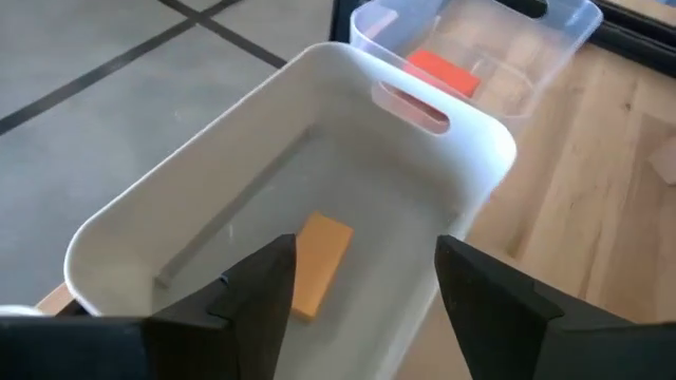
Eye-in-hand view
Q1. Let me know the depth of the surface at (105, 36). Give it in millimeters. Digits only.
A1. 1660

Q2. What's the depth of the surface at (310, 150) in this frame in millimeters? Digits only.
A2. 268

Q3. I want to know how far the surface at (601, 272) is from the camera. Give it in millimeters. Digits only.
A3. 244

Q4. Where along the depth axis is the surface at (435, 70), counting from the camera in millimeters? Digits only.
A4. 293

